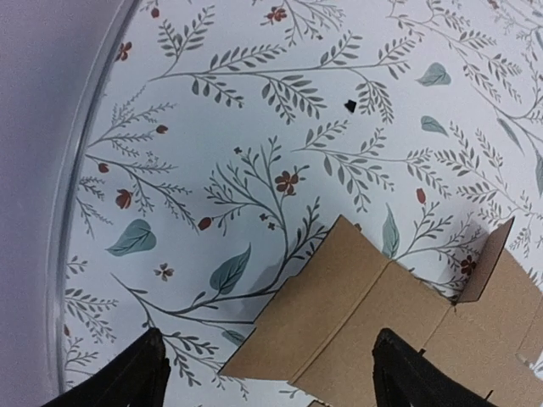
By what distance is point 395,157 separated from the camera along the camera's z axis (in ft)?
0.54

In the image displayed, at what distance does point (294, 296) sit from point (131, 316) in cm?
10.7

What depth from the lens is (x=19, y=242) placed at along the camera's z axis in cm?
14.9

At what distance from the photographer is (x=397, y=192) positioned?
6.46 inches

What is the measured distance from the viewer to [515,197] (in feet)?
0.55

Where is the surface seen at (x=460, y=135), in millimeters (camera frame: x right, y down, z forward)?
(133, -44, 168)

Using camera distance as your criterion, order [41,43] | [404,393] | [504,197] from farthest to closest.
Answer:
1. [504,197]
2. [41,43]
3. [404,393]

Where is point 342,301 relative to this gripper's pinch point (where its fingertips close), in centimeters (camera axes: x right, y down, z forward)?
(3.9, 0.3, 5.5)

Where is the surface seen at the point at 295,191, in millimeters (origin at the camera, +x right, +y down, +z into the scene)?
(15, -4, 162)

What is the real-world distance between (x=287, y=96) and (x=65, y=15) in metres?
0.17

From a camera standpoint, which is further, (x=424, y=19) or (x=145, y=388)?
(x=424, y=19)

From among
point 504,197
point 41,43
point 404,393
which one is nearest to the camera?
point 404,393

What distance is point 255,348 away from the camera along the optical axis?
0.12 metres

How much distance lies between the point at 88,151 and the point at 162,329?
0.398ft

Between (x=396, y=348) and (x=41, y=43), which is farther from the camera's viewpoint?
(x=41, y=43)

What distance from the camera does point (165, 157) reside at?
161 millimetres

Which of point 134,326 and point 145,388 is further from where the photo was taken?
point 134,326

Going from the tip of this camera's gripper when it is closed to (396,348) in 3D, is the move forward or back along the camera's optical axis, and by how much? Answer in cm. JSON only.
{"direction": "back", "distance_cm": 1.9}

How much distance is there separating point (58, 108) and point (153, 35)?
86mm

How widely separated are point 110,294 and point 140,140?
3.85 inches

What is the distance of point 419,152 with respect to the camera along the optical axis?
16.6cm

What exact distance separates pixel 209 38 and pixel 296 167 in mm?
101

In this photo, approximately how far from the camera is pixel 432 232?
0.16 metres

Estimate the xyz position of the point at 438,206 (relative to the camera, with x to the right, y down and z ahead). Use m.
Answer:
(0.109, 0.005, 0.165)

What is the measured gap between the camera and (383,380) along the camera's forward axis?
0.08 metres

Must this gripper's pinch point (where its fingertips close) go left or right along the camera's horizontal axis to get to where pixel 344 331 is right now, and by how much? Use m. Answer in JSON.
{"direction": "right", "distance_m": 0.045}

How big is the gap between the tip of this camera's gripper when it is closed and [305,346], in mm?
64
